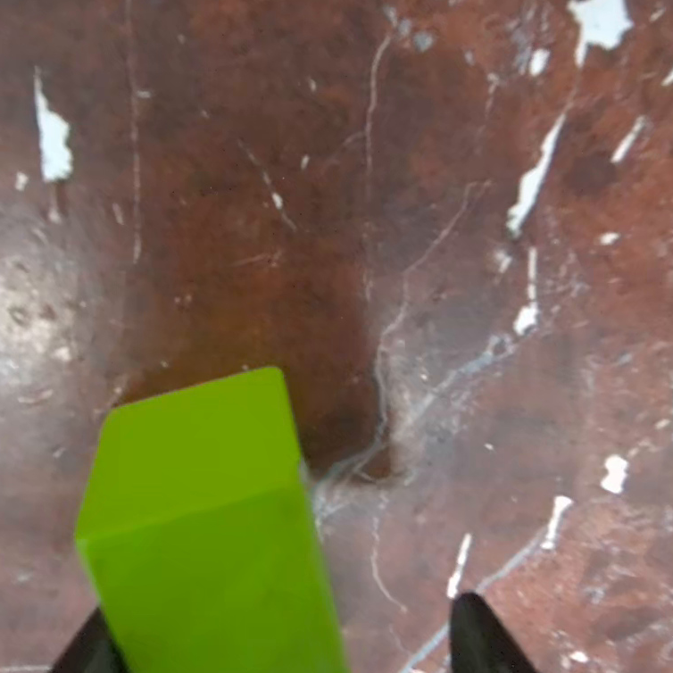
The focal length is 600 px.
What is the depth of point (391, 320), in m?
0.103
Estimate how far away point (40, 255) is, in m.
0.091
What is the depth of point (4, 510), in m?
0.105
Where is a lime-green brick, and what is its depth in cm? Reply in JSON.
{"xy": [200, 551], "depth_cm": 7.6}
